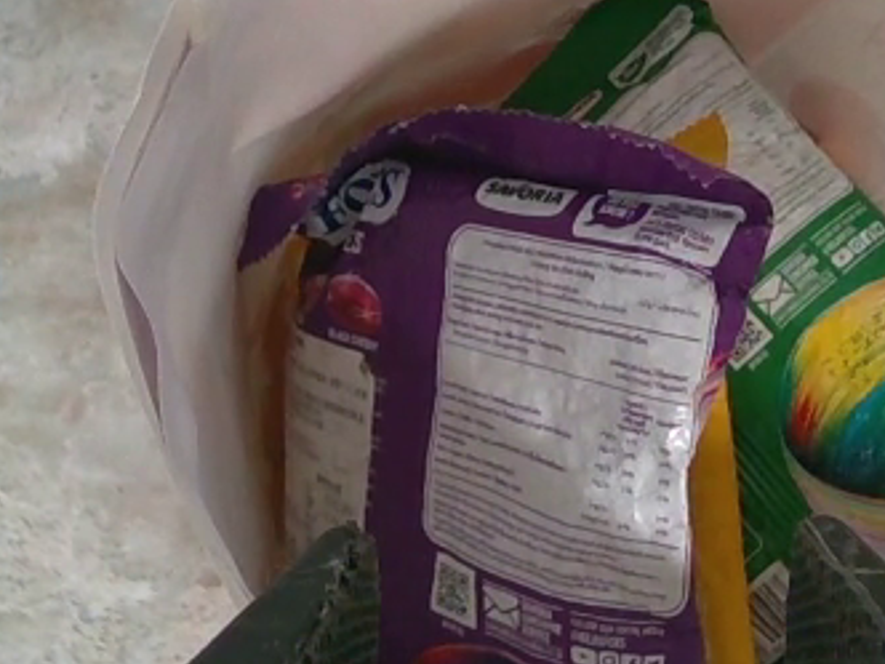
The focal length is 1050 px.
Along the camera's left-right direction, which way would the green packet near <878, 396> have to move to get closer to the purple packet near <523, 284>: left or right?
Left

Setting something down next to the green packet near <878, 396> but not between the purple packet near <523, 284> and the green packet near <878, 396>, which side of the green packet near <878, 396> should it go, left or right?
Right

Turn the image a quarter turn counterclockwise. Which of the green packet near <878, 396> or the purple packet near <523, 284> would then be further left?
The purple packet

